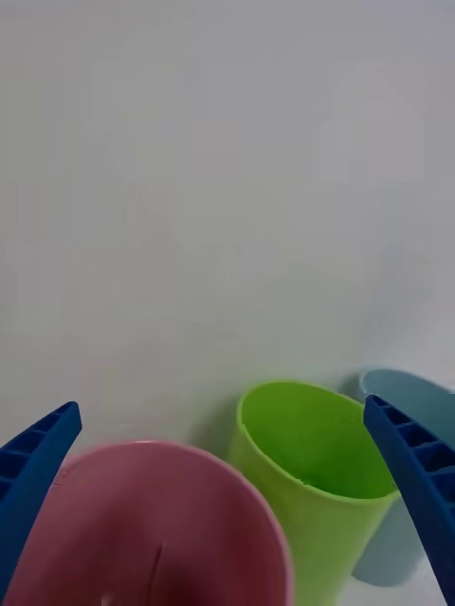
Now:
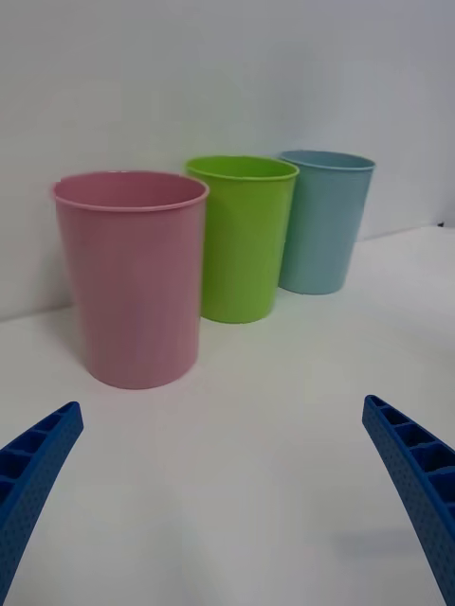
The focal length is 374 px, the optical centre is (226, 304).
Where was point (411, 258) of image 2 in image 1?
out of view
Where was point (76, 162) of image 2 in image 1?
[83, 382]
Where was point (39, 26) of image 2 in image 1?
[78, 219]
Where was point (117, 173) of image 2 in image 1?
[137, 446]
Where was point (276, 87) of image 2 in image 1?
[372, 302]
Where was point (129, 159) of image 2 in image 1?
[161, 379]
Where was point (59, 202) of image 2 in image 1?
out of view
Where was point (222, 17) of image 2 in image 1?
[329, 224]
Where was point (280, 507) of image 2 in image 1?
out of view
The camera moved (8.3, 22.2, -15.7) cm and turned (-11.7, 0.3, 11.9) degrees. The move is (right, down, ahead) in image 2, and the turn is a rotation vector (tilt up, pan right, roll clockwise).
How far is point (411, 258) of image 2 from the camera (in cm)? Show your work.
Match in image 1: out of view, so can't triangulate
Depth by eye: about 83.4 cm
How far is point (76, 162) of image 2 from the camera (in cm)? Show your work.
Match in image 1: (83, 382)
Lens distortion: small
With the camera's turn undone = (83, 382) rotated by (11.7, -0.3, -11.9) degrees = (96, 332)
Disparity in y = 332 - 162 = 170 px
Pixels from centre = 332 - 304 = 28 px
Depth = (focal length * move down - pixels from centre * move ahead) / disparity = (374 * 22.2 - 28 * (-15.7)) / 170 = (8302.8 - (-439.6)) / 170 = 8742.4 / 170 = 51.4 cm
